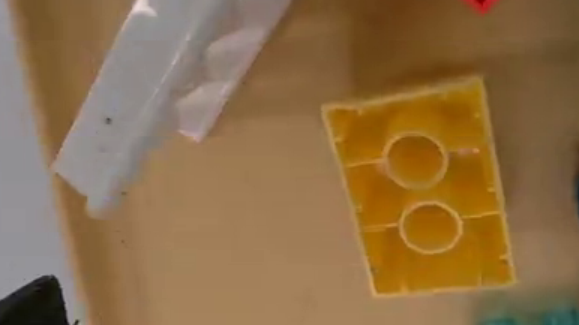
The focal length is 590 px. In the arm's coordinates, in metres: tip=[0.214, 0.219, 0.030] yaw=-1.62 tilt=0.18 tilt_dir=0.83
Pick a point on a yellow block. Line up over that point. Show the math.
Yellow block: pixel (420, 186)
Spot straight below the gripper: (349, 207)
Offset right in the image ≈ 0.014 m
Offset up in the image ≈ 0.006 m
Image right, in the arm's axes = (cos(yaw), sin(yaw)) = (cos(-1.62), sin(-1.62)) = (-0.049, -0.999)
Image up, in the arm's axes = (-sin(yaw), cos(yaw)) = (0.999, -0.049)
Move = offset right · image right + offset up · image up = 0.014 · (-0.049, -0.999) + 0.006 · (0.999, -0.049) = (0.005, -0.014) m
Target = tip + move = (0.214, 0.219) + (0.005, -0.014) = (0.219, 0.205) m
Distance to move = √(0.005² + (-0.014)²) = 0.015 m
Lined up before the move (within 0.02 m)? 0.015 < 0.02, so yes
